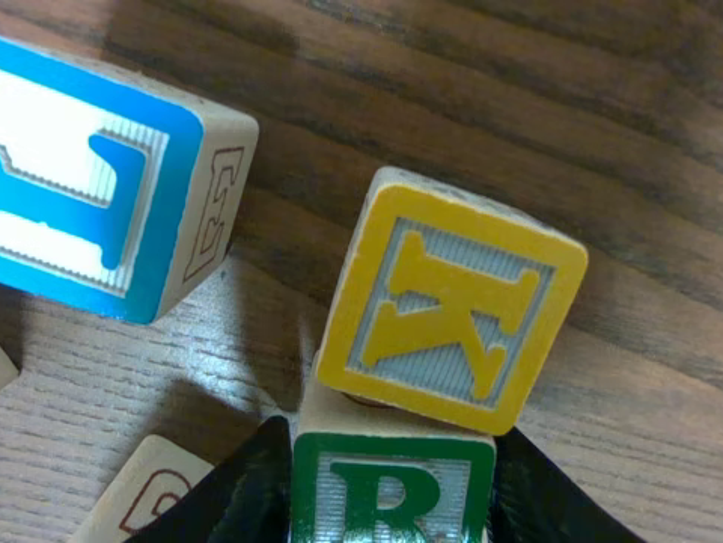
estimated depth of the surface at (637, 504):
110 mm
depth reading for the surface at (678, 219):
92 mm
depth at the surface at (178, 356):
102 mm
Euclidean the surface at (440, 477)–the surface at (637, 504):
68 mm
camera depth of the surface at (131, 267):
65 mm
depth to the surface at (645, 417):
103 mm
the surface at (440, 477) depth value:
72 mm
